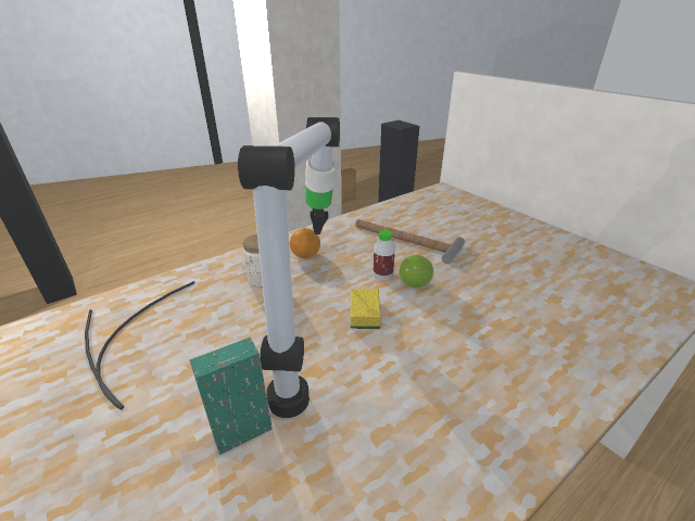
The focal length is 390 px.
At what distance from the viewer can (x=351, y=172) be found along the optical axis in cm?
287.0

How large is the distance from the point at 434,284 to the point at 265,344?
49.8 centimetres

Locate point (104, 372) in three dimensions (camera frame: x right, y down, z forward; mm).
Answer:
(-448, 207, 725)

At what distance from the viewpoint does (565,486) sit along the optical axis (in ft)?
3.94

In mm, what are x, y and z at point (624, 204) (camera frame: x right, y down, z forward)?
(728, -147, 1030)

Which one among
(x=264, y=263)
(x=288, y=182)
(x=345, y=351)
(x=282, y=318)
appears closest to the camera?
(x=288, y=182)

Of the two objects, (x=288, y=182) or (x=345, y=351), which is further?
(x=345, y=351)

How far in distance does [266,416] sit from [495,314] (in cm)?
53.1

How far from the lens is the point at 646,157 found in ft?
3.15

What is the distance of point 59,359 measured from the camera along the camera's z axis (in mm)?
752

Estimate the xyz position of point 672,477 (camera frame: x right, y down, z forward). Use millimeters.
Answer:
(1015, 676, 1225)

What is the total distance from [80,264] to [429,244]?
211.8 cm

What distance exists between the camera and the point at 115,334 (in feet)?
2.64

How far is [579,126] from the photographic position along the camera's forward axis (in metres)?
1.06

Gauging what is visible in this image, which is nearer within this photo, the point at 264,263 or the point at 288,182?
the point at 288,182

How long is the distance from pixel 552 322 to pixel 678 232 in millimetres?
438

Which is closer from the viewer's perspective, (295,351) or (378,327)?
(295,351)

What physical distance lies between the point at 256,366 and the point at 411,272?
1.514 feet

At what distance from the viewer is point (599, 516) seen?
44.55 inches

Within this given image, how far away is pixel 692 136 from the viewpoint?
2.878 feet

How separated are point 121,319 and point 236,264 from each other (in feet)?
0.96

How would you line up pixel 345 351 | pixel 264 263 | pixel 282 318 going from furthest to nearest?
pixel 345 351, pixel 282 318, pixel 264 263

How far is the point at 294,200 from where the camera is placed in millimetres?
2374
